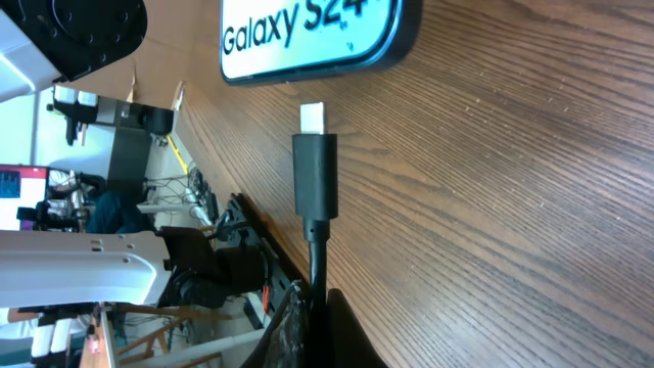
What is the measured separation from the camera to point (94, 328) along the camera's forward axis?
5.201 feet

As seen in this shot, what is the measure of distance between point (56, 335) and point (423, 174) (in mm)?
2114

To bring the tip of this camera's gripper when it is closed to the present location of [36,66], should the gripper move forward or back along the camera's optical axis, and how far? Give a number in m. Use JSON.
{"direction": "forward", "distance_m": 0.095}

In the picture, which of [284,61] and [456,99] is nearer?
[284,61]

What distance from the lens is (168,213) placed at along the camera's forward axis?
12.319 feet

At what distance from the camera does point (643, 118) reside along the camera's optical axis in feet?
0.671

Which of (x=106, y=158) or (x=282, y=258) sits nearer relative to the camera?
(x=282, y=258)

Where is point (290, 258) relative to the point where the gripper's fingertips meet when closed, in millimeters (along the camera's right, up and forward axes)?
(-46, -70, 365)

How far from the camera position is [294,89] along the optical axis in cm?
47.4

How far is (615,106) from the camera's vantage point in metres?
0.214

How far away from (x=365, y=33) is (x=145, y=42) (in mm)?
826

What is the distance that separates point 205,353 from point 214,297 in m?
1.730

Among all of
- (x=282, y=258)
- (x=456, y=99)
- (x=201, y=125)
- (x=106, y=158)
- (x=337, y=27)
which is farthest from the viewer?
(x=106, y=158)

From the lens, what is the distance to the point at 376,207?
35.5cm

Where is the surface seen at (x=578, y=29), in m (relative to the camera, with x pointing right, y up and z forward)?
(0.179, 0.108, 0.231)

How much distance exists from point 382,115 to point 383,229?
4.79 inches

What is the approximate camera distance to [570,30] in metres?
0.234

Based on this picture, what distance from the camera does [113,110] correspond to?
375.3 centimetres

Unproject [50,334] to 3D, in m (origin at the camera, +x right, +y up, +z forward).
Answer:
(-1.364, -0.760, 1.639)

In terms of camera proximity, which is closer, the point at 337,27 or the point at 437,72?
the point at 337,27

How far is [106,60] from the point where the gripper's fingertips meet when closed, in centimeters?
20.7

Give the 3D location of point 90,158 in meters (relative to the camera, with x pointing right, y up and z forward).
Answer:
(-2.630, 0.265, 3.703)

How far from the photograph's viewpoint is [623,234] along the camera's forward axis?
0.208 metres

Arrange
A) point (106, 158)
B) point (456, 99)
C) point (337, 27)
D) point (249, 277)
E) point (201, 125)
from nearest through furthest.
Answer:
point (337, 27)
point (456, 99)
point (249, 277)
point (201, 125)
point (106, 158)

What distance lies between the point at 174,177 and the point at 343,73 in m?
3.938

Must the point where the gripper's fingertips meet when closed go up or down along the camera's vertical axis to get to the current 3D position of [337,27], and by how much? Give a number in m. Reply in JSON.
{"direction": "up", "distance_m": 0.068}

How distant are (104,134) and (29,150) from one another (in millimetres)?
686
